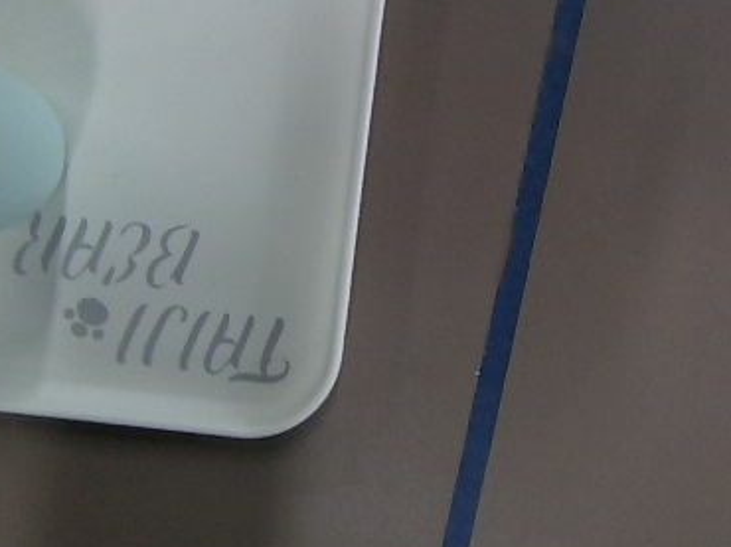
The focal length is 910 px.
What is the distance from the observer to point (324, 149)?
34.3 cm

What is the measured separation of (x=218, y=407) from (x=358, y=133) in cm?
11.5

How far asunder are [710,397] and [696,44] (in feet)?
0.446

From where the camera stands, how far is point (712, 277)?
0.340 metres

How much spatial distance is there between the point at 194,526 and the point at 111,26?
0.621 feet

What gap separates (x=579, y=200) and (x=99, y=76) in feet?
0.608

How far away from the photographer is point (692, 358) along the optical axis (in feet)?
1.126

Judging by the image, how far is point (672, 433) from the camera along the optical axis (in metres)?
0.346

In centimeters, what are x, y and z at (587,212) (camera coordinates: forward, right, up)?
(34.1, 8.4, 2.3)

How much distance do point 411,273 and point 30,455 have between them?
0.157 meters

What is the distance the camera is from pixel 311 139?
0.343 m

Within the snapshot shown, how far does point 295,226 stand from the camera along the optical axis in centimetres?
34.6

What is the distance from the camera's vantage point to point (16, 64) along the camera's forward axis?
0.347 m

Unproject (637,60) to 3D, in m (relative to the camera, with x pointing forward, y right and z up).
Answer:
(0.336, 0.103, 0.081)

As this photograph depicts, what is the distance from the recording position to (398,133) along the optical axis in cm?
34.2

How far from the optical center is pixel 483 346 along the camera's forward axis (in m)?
0.347

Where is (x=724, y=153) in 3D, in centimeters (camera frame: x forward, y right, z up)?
(33.7, 13.7, 4.6)

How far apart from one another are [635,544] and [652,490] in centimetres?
2.2
